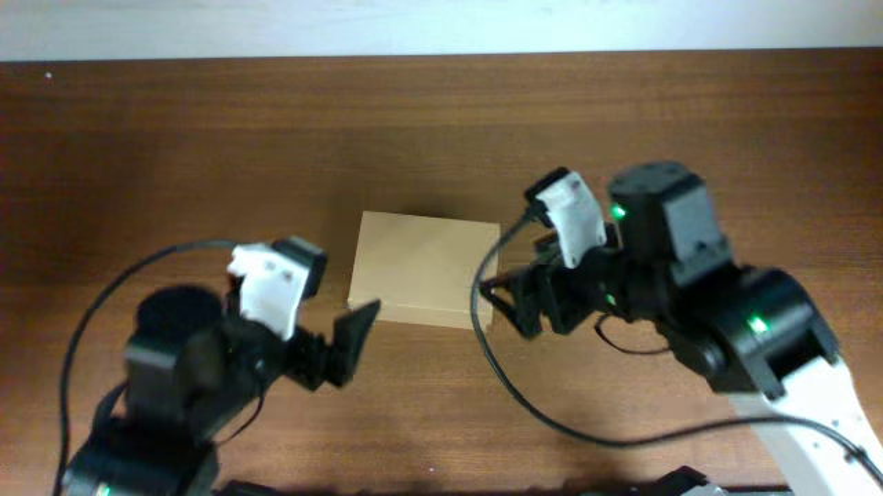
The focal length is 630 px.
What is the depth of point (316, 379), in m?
0.546
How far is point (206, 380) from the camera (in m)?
0.448
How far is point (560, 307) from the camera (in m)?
0.538
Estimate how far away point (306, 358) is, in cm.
53.2
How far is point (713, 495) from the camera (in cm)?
65.6
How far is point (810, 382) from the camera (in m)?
0.400
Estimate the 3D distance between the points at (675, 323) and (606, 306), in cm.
9.1
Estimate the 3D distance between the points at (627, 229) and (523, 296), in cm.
11.1
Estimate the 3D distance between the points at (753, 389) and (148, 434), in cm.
41.5
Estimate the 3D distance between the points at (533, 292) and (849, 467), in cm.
25.2
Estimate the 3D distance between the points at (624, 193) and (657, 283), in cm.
7.9
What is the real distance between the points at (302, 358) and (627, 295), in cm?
27.4
